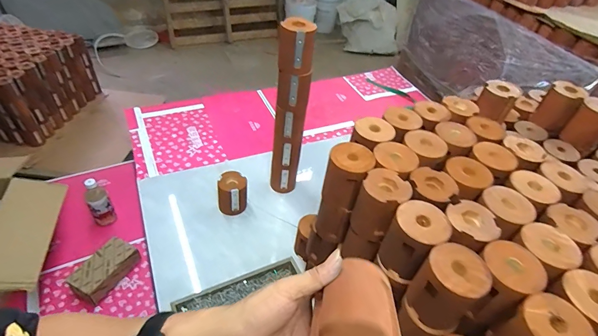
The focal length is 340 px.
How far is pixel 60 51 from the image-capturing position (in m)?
1.914

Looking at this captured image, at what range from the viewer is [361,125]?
2.176 ft

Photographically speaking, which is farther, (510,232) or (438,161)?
(438,161)

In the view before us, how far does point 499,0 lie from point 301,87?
1058 mm

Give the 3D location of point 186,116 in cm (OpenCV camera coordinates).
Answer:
(-41.6, -18.8, 125.7)

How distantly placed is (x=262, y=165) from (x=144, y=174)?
361 mm

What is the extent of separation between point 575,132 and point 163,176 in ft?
3.617

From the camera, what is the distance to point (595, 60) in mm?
1119

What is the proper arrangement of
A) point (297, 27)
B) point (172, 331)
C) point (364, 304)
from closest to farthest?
point (364, 304), point (172, 331), point (297, 27)

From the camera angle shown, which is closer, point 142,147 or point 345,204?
point 345,204

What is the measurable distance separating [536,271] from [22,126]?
7.171ft

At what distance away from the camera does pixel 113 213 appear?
1.142m

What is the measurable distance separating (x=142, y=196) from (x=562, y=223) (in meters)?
0.946

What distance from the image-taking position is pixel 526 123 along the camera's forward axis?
89.4cm

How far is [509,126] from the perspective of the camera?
0.889 m

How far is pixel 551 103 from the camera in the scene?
870mm

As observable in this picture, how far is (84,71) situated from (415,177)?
7.200 ft

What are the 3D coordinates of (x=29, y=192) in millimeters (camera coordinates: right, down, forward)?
(-822, 75, 1039)

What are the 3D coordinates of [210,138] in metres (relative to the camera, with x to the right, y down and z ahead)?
(-0.309, -0.103, 1.191)

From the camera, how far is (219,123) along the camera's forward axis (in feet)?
4.151

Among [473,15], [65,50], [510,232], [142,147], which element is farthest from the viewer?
[65,50]

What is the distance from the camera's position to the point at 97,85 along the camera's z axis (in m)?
2.168

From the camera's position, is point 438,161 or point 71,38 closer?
point 438,161
